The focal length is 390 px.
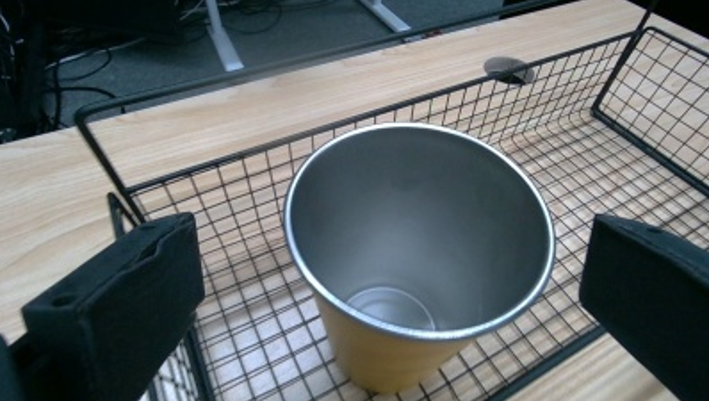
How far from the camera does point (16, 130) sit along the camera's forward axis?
1091 millimetres

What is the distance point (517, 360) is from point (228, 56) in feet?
4.915

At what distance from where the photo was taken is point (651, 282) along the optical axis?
69 millimetres

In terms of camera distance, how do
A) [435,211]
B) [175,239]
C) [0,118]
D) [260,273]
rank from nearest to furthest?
[175,239] < [435,211] < [260,273] < [0,118]

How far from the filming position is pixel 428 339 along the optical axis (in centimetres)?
9.8

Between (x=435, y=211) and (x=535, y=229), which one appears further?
(x=435, y=211)

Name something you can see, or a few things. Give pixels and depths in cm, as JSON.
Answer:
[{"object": "yellow cup", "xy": [419, 257], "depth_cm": 19.7}]

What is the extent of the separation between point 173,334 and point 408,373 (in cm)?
9.5

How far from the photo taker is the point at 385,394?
7.58 inches

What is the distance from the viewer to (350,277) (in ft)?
0.674

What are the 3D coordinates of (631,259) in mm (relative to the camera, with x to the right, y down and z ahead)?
(52, 11, 72)

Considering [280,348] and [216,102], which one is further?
[216,102]

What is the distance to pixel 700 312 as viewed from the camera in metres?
0.061

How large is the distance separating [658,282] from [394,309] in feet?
0.518

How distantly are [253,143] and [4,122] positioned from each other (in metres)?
1.199

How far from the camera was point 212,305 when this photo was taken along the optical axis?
0.716ft

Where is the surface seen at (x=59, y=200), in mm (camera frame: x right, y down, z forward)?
(-203, 0, 263)

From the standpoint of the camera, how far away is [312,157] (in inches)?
5.40
